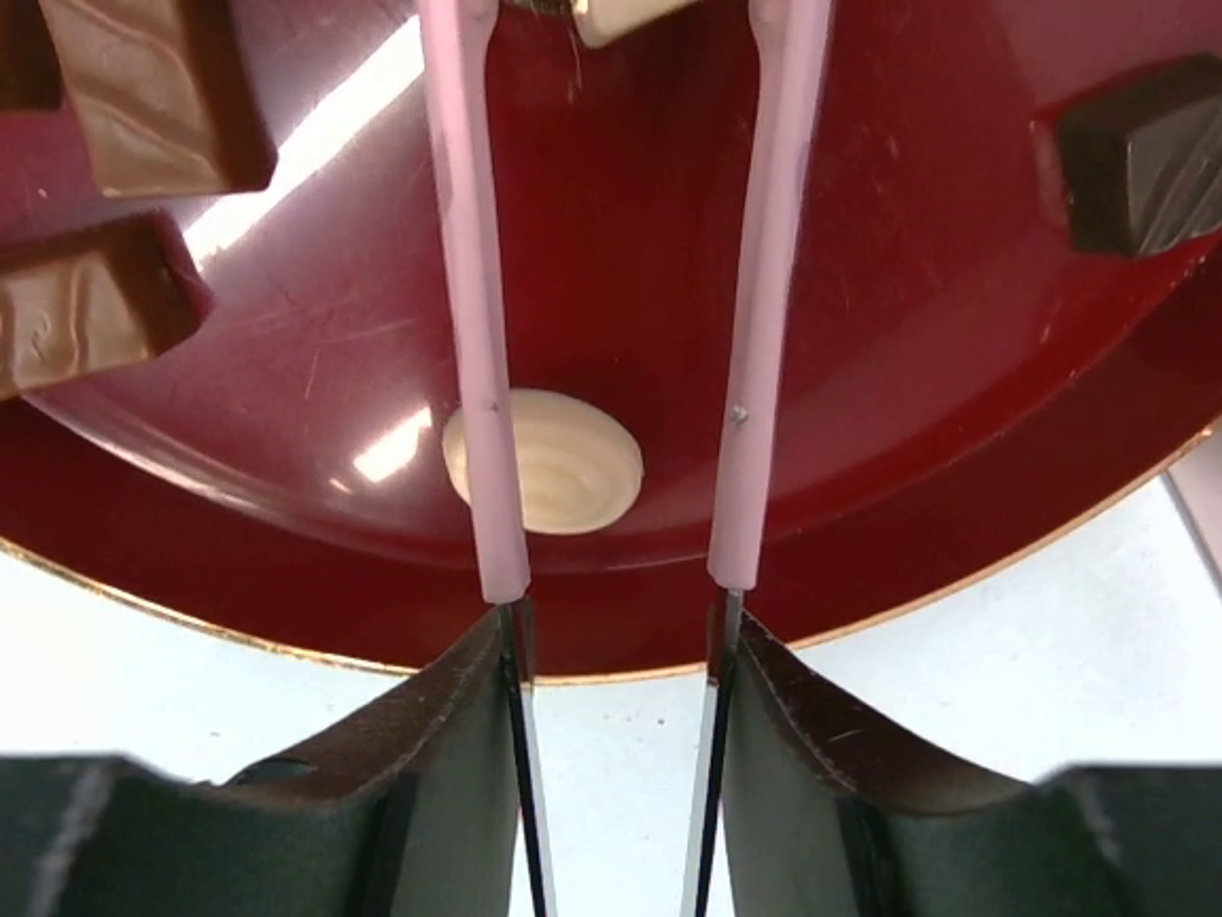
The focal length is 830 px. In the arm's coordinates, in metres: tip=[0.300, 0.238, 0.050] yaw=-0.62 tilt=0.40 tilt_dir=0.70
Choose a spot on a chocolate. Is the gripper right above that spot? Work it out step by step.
Chocolate: pixel (71, 306)
Going straight down, the gripper lands at: (604, 525)
Offset right in the picture: about -0.083 m
Offset up in the picture: about 0.055 m
Picture right, in the arm's axes = (cos(yaw), sin(yaw)) = (cos(-0.62), sin(-0.62)) = (0.814, -0.581)
Picture up, in the arm's axes = (-sin(yaw), cos(yaw)) = (0.581, 0.814)
Move = offset right * picture right + offset up * picture up = -0.083 * (0.814, -0.581) + 0.055 * (0.581, 0.814) = (-0.036, 0.093) m
Target = tip + move = (0.300, 0.238) + (-0.036, 0.093) = (0.264, 0.331) m
Distance to move = sqrt((-0.036)^2 + 0.093^2) = 0.100 m
Lined up (within 0.02 m)? 0.100 >= 0.02, so no
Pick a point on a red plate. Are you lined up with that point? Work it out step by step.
Red plate: pixel (989, 381)
Going straight down, the gripper lands at: (604, 525)
Offset right in the picture: about 0.079 m
Offset up in the picture: about 0.028 m
Picture right, in the arm's axes = (cos(yaw), sin(yaw)) = (cos(-0.62), sin(-0.62)) = (0.814, -0.581)
Picture up, in the arm's axes = (-sin(yaw), cos(yaw)) = (0.581, 0.814)
Move = offset right * picture right + offset up * picture up = 0.079 * (0.814, -0.581) + 0.028 * (0.581, 0.814) = (0.081, -0.023) m
Target = tip + move = (0.300, 0.238) + (0.081, -0.023) = (0.381, 0.215) m
Distance to move = sqrt(0.081^2 + (-0.023)^2) = 0.084 m
Lined up (within 0.02 m)? 0.084 >= 0.02, so no
